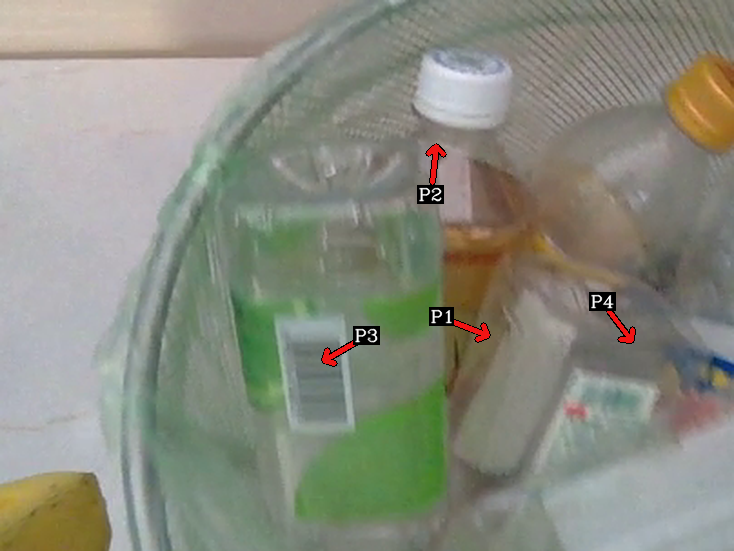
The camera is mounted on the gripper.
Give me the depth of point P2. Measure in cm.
23.0 cm.

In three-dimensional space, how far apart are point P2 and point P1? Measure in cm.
6.3 cm.

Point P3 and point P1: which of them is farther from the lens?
Point P1.

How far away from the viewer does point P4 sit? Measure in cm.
20.7 cm.

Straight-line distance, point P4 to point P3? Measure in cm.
9.5 cm.

